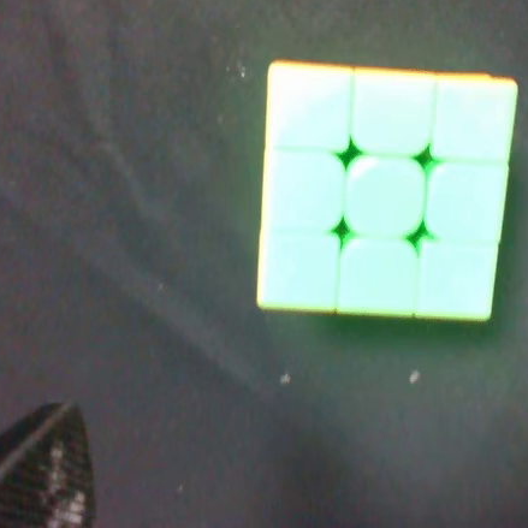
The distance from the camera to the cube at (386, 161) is 17 centimeters.
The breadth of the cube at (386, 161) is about 6 centimeters.
